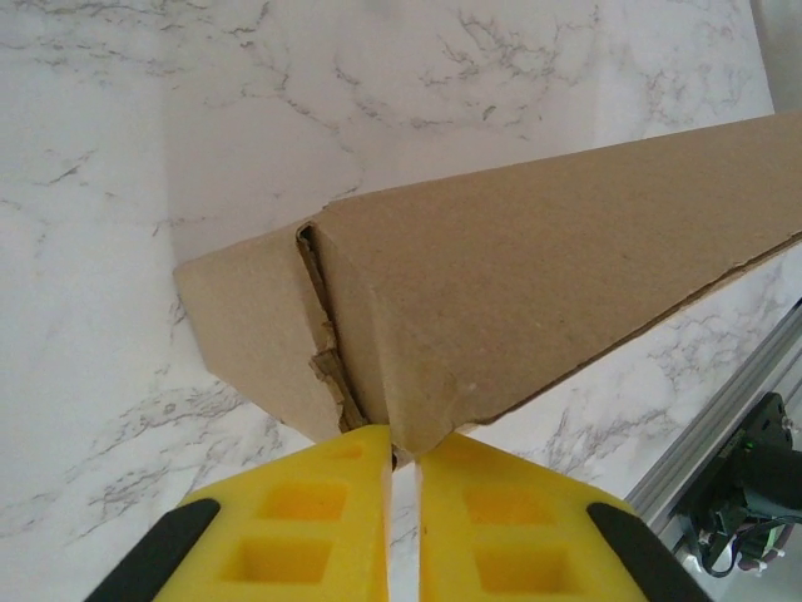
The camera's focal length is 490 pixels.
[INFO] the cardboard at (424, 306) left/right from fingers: Right 0.3 cm
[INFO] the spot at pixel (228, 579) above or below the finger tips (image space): Below
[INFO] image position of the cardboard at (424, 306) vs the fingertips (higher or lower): Higher
